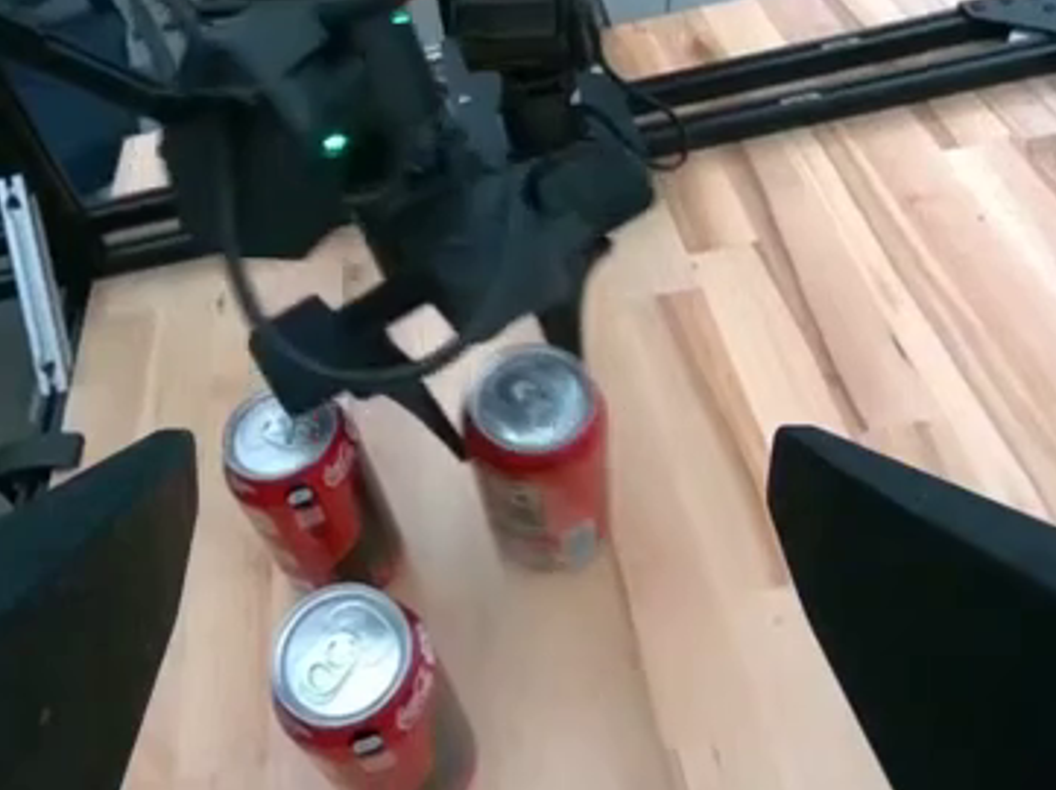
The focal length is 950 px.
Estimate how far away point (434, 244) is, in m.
0.361
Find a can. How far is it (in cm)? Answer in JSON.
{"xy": [299, 469], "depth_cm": 41.7}
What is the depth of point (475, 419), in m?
0.371
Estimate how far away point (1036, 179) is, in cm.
59.9
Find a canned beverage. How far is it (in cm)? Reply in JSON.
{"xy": [370, 712], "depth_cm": 33.6}
